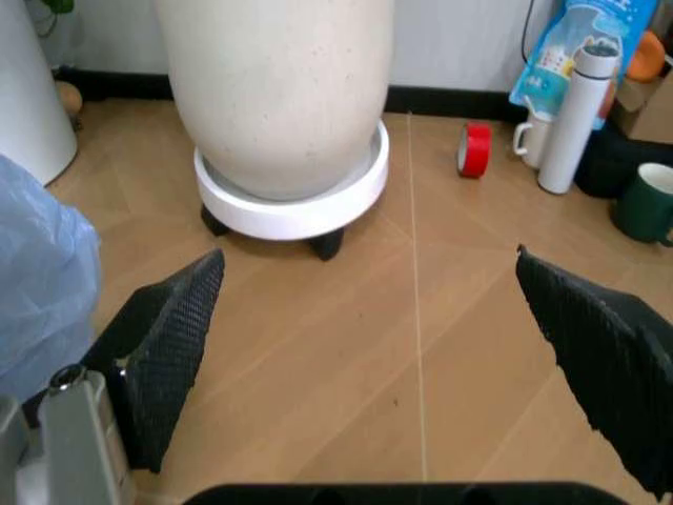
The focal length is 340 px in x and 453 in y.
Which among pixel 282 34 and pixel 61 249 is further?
pixel 282 34

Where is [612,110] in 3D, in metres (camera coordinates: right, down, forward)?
(0.586, -0.227, 0.706)

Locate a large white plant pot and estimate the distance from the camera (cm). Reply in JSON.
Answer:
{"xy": [279, 95], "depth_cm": 46.3}

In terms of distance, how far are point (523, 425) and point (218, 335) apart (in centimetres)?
46.4

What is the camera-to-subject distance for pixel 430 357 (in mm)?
526

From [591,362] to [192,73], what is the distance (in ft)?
1.70

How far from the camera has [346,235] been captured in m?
0.69

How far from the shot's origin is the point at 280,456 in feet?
1.46

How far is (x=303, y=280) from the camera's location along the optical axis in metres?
0.62

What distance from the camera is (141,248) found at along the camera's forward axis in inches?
26.51

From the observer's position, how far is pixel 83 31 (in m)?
1.01

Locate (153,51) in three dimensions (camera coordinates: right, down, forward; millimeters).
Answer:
(-540, -459, 1011)

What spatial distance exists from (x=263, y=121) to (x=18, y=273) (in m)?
0.31

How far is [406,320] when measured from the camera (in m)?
0.57

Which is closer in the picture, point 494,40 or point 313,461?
point 313,461

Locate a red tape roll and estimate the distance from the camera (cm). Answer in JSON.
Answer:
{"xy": [475, 148], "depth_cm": 74.1}

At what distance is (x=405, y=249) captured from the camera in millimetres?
664

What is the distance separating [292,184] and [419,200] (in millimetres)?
325
